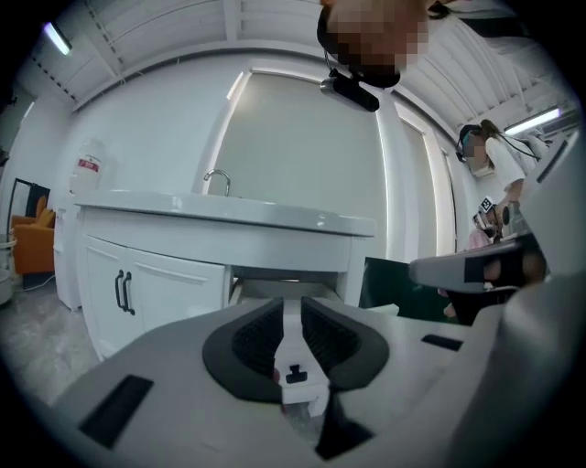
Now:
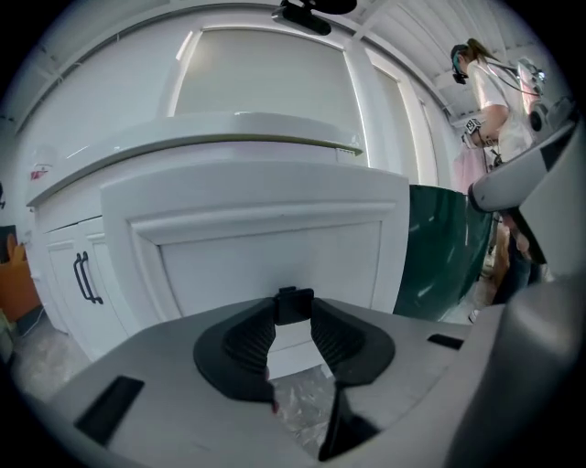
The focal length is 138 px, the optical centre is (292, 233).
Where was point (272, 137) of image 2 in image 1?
[296, 227]
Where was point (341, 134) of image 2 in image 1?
[357, 225]
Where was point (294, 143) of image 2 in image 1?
[313, 233]
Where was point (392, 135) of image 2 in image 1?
[408, 191]
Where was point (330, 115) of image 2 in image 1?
[352, 170]
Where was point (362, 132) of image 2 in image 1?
[380, 187]
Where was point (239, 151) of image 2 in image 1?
[269, 236]
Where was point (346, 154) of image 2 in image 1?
[359, 241]
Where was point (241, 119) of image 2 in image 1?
[273, 210]
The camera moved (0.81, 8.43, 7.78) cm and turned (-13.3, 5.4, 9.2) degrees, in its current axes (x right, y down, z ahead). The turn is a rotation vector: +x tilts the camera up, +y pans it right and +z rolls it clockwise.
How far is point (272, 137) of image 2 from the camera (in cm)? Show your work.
Same point in image 1: (296, 227)
Lens distortion: too large to triangulate
Estimated depth ≈ 20.5 cm
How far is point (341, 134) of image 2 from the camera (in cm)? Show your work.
Same point in image 1: (357, 225)
Lens distortion: too large to triangulate
Estimated depth ≈ 24.2 cm
